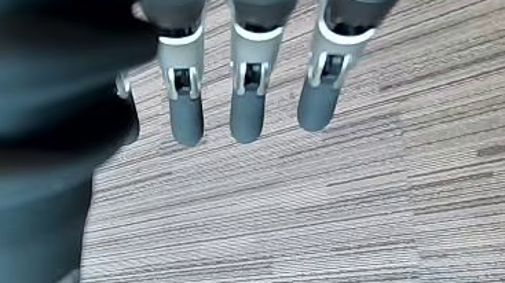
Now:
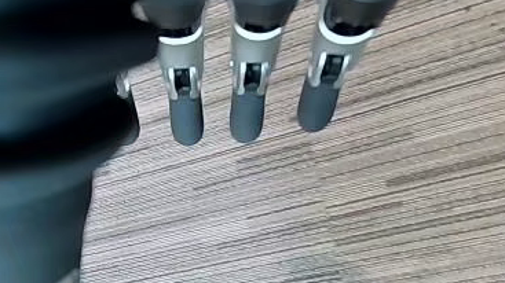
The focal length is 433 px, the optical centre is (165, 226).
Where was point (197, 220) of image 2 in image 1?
[280, 186]
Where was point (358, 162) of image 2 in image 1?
[448, 132]
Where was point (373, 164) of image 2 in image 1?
[465, 133]
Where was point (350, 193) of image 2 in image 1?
[435, 162]
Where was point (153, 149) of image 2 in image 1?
hidden
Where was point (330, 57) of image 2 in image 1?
on the gripper
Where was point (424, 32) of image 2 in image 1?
out of view
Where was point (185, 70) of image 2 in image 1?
on the gripper
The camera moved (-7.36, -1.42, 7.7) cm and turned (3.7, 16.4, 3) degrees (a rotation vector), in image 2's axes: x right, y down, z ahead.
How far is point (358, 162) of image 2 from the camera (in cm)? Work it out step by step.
Same point in image 1: (448, 132)
Lens distortion: small
Corrected for the turn = (448, 132) rotated by (-3.7, -16.4, -3) degrees = (290, 161)
Parallax in x = 290 − 358 = -68 px
Pixels from centre = 290 − 165 = 125 px
Depth = (focal length × move right − pixels from centre × move ahead) / parallax = (433 × (-7.36) − 125 × 7.7) / (-68) = (-3186.88 − 962.5) / (-68) = -4149.38 / (-68) = 61.0 cm
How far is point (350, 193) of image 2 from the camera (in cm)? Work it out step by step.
Same point in image 1: (435, 162)
Lens distortion: small
Corrected for the turn = (435, 162) rotated by (-3.7, -16.4, -3) degrees = (282, 187)
Parallax in x = 282 − 350 = -68 px
Pixels from centre = 282 − 165 = 117 px
Depth = (focal length × move right − pixels from centre × move ahead) / parallax = (433 × (-7.36) − 117 × 7.7) / (-68) = (-3186.88 − 900.9) / (-68) = -4087.78 / (-68) = 60.1 cm
